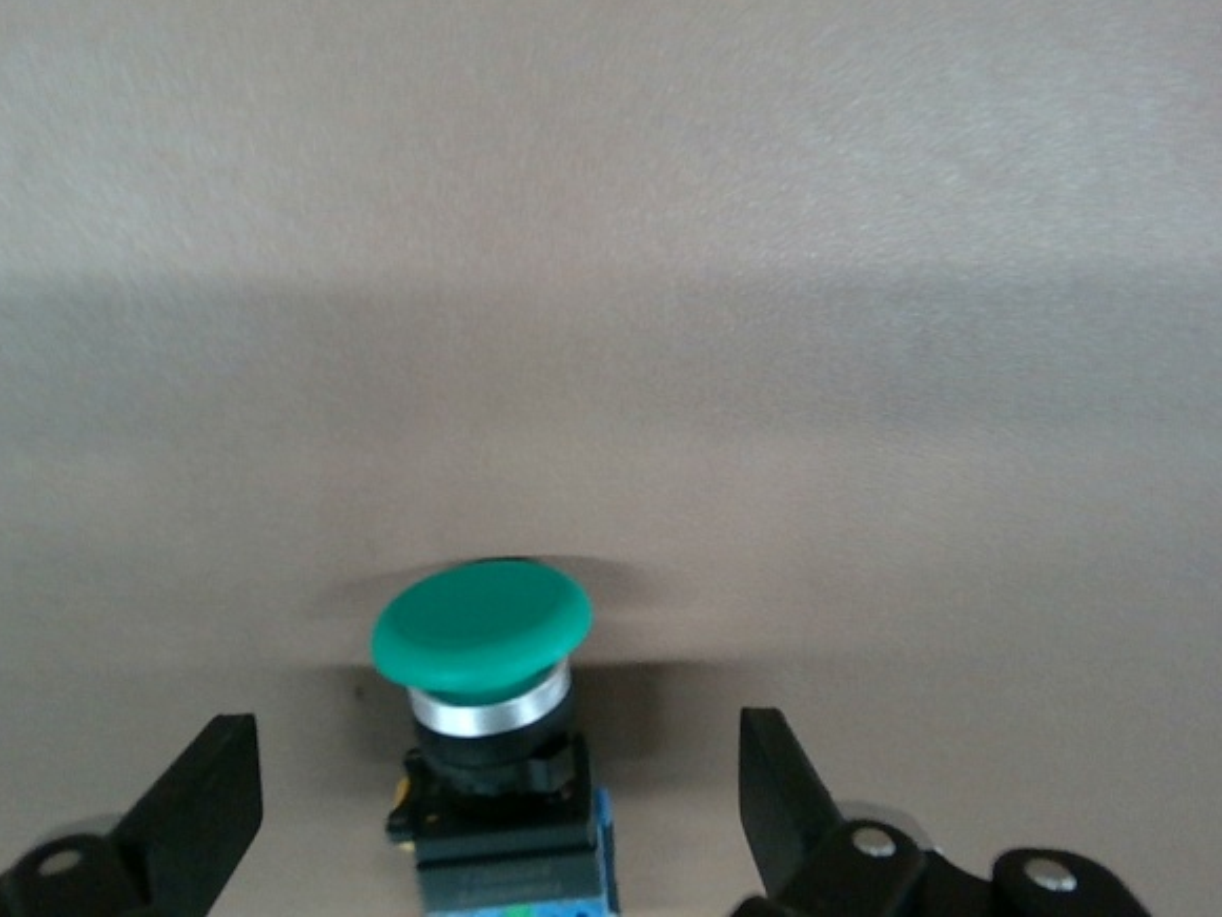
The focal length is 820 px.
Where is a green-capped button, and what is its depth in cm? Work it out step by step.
Location: (476, 632)
Opposite edges: (377, 667), (584, 598)
Size in the image = sqrt((584 - 377)^2 + (667 - 598)^2) = 218 px
Real size: about 3.7 cm
Distance from the camera = focal length * real size / size in the image = 820 * 3.7 / 218 = 13.9 cm
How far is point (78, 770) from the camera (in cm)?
16.5
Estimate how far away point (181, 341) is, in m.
0.150
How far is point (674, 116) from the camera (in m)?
0.144
